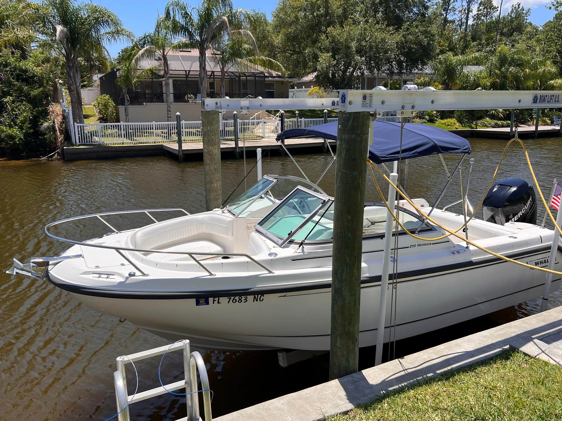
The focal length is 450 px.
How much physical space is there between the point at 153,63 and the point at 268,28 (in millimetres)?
14515

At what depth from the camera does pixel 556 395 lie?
3549 mm

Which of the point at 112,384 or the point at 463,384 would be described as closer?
the point at 463,384

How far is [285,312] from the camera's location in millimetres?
4855

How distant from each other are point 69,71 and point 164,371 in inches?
791

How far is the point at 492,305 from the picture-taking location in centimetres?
595

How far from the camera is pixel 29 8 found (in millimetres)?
21031

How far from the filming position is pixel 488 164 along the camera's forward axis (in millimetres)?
18547

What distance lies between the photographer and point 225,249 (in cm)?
645

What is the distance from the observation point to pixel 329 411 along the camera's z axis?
137 inches

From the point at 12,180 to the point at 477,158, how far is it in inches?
734

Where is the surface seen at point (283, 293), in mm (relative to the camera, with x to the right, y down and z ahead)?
(25, 888, 4758)

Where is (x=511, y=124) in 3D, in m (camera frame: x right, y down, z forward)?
(13.51, -5.05, 26.25)

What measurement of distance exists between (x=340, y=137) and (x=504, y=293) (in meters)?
3.75

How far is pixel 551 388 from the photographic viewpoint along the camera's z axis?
366cm

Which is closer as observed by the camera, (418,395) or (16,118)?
(418,395)

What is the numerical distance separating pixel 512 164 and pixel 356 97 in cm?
1665

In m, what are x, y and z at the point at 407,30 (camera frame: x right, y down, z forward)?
(8.83, -12.62, 31.34)

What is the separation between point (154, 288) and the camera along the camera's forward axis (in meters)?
4.60

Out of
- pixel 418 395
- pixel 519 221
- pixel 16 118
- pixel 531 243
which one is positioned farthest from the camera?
pixel 16 118

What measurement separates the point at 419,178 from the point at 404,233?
1113 cm

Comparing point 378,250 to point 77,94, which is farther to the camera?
point 77,94

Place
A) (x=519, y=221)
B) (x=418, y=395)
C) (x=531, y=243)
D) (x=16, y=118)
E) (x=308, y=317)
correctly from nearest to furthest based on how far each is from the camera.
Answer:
(x=418, y=395) < (x=308, y=317) < (x=531, y=243) < (x=519, y=221) < (x=16, y=118)
